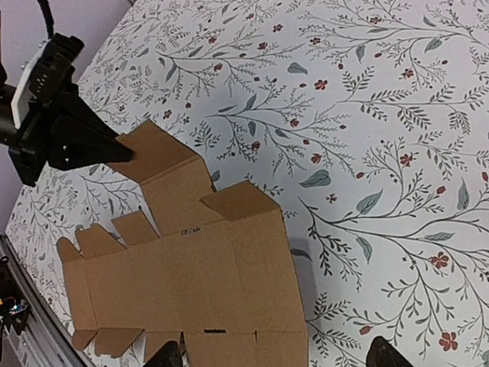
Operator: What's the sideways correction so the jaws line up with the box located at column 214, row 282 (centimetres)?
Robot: 5.4 left
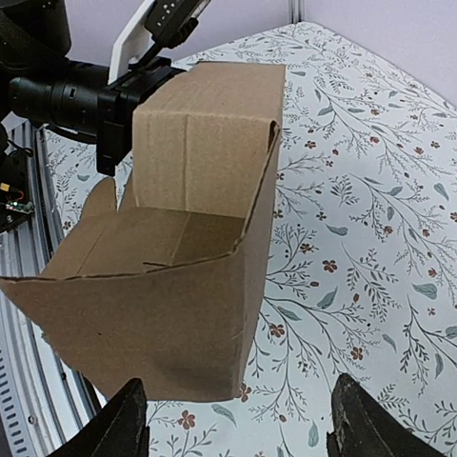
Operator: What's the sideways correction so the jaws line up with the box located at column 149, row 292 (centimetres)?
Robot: 2.1 left
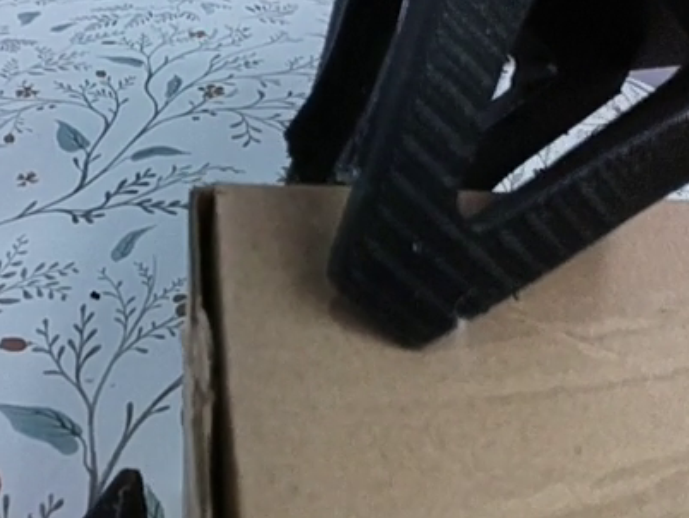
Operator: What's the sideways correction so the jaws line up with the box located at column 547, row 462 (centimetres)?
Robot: 3.1 right
